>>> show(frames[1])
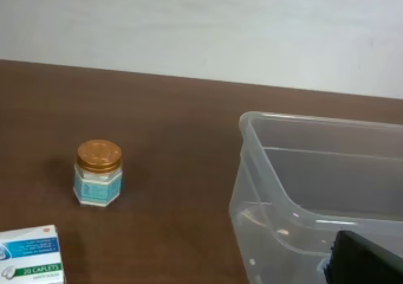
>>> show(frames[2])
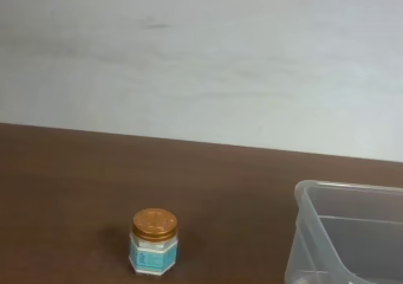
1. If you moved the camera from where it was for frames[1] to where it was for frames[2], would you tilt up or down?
up
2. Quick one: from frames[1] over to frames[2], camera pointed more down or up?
up
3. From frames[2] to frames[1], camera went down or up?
down
